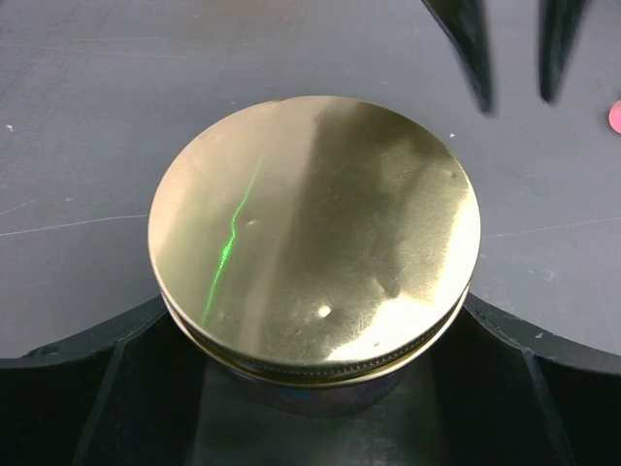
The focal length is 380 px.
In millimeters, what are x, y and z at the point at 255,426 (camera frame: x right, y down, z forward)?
(-20, 65, 126)

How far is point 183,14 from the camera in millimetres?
266

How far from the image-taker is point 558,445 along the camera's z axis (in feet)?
0.214

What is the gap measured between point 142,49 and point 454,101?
198 millimetres

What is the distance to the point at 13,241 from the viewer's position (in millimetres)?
166

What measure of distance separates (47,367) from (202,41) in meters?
0.240

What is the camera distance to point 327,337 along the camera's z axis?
7.7 centimetres

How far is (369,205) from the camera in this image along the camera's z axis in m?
0.093

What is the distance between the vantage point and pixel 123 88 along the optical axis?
0.222 meters

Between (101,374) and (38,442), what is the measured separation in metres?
0.015

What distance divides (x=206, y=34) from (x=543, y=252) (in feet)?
0.789

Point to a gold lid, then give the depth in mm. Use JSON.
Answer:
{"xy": [315, 234], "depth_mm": 89}

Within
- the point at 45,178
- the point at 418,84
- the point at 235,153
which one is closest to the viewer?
the point at 235,153

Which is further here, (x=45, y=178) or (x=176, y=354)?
(x=45, y=178)

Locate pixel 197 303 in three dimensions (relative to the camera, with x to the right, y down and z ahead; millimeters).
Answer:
(-25, 15, 81)

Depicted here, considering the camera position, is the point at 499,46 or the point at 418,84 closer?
the point at 418,84

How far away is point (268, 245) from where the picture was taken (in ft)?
0.290

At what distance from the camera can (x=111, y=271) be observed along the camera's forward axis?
15.8 cm
